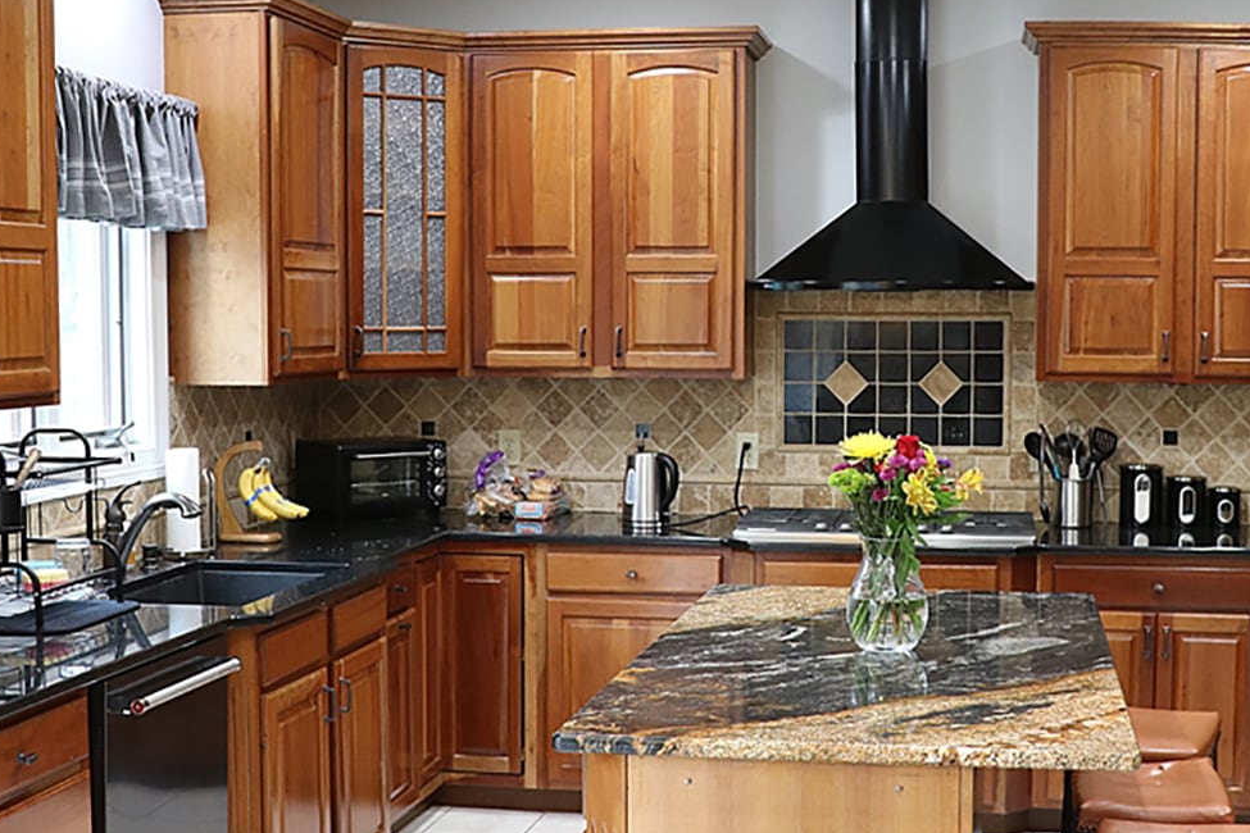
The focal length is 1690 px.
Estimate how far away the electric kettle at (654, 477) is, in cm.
565.6
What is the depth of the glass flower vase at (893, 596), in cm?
339.1
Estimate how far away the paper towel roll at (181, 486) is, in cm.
475.4
